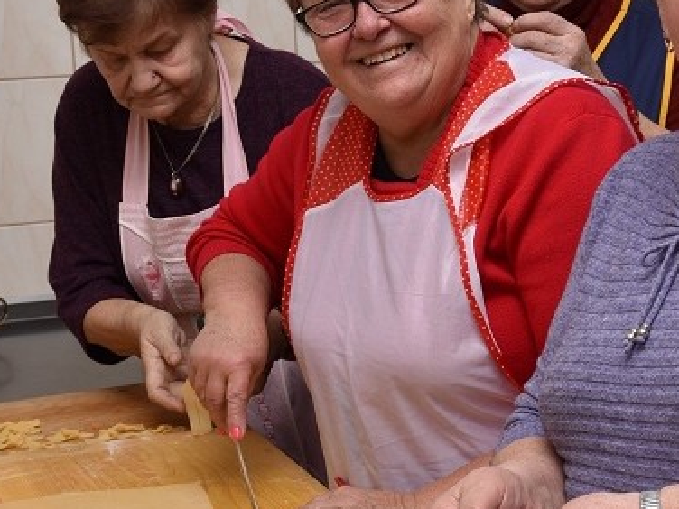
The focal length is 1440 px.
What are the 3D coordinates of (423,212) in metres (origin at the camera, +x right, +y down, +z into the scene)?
(0.10, -0.05, 1.65)

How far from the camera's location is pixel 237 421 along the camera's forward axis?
1.79 m

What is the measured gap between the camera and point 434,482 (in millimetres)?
1626

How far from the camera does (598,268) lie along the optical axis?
1374 millimetres

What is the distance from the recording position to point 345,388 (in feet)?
5.69

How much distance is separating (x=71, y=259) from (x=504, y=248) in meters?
0.96

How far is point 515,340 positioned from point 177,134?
87 cm

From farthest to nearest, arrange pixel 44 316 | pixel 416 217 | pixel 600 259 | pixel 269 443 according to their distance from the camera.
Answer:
pixel 44 316
pixel 269 443
pixel 416 217
pixel 600 259

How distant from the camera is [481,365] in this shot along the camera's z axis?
1.61 meters

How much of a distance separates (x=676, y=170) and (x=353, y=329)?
480 mm

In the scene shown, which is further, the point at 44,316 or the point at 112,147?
the point at 44,316

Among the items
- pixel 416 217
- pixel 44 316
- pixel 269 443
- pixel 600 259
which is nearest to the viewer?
pixel 600 259

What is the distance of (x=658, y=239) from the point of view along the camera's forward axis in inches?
51.7

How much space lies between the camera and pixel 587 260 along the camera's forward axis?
4.62ft

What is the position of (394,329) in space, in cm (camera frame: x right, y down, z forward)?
(6, 9, 165)

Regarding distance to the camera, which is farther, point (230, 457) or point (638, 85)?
point (638, 85)

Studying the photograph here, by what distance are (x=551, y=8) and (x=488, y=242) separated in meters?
0.83

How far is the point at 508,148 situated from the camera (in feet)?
5.27

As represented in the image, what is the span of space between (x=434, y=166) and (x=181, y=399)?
0.58 meters

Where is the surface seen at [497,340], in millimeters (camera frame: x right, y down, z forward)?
(175, 95, 1592)

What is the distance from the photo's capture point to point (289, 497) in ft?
5.70

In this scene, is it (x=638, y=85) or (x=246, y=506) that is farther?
(x=638, y=85)

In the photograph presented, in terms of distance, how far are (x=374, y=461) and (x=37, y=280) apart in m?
1.55
